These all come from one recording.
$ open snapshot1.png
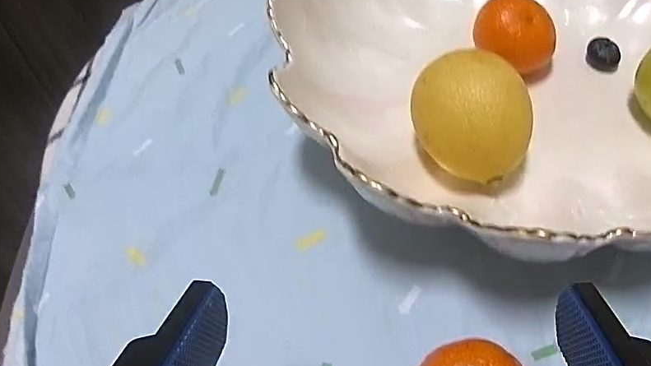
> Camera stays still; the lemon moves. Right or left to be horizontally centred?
left
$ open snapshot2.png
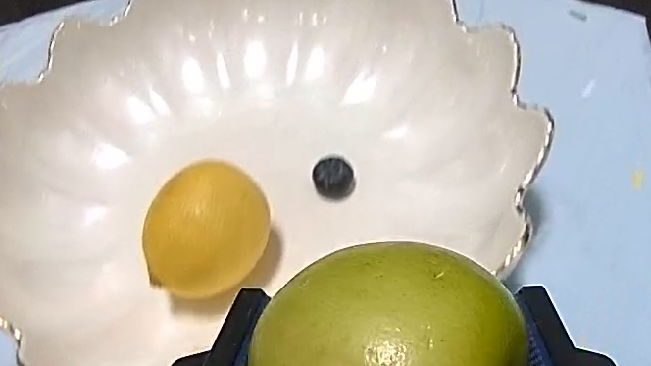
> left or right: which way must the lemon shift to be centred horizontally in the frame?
right
